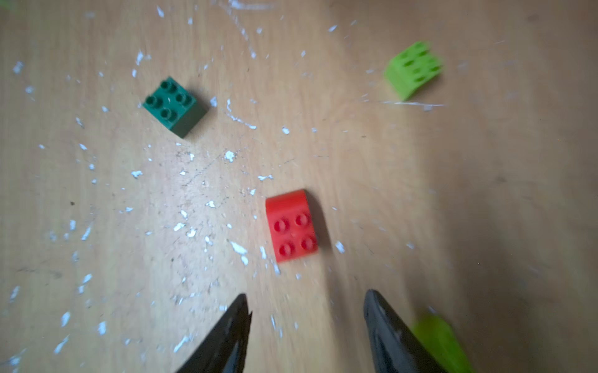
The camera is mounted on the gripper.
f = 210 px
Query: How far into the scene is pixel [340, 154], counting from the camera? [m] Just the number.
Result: 0.183
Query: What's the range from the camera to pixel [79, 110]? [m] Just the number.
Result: 0.188
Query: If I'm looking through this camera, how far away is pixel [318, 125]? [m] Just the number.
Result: 0.187
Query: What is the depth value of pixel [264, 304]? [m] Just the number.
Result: 0.162
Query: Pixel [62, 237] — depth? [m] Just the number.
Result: 0.169
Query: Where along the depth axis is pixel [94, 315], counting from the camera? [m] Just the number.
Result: 0.160
